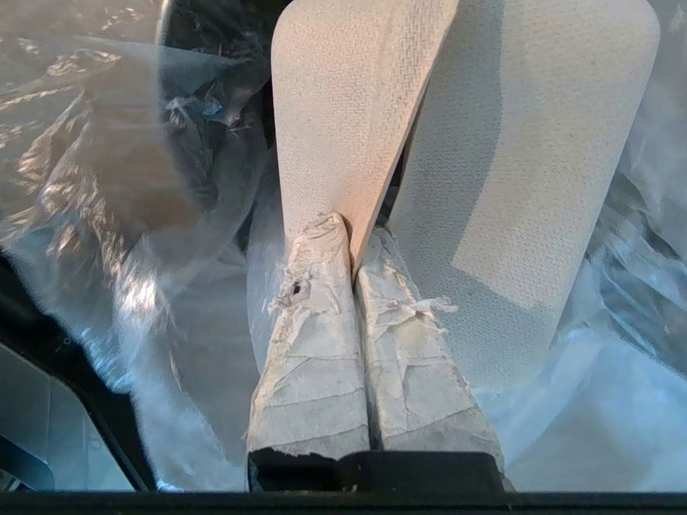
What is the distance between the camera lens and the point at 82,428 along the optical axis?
358mm

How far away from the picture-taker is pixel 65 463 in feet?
1.231

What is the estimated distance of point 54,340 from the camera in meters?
0.368

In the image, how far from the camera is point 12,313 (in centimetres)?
35.1

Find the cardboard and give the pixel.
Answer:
(349, 107)

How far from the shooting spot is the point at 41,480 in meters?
0.384

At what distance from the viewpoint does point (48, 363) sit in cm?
34.7

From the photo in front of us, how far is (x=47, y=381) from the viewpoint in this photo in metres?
0.343
